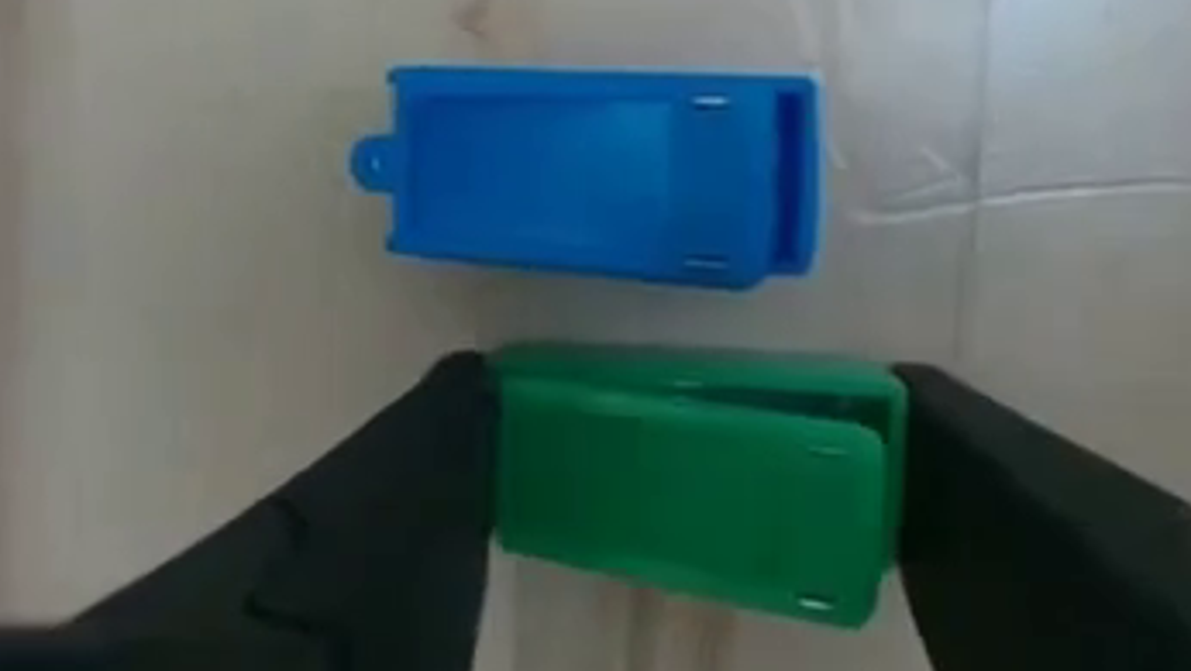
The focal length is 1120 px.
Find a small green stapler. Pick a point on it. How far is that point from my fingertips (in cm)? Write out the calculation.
Where the fingertips would meet: at (696, 405), depth: about 10.9 cm
Small green stapler: at (697, 486), depth: about 9.2 cm
Ahead = object depth - fingertip depth = 9.2 - 10.9 = -1.7 cm
Right of the fingertips: about -0.2 cm
Down from the fingertips: about 0.4 cm
Total distance = sqrt(ahead^2 + right^2 + down^2) = sqrt((-1.7)^2 + (-0.2)^2 + 0.4^2) = 1.8 cm
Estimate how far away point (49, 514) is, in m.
0.116
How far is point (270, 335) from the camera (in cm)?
11.3
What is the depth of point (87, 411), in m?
0.114
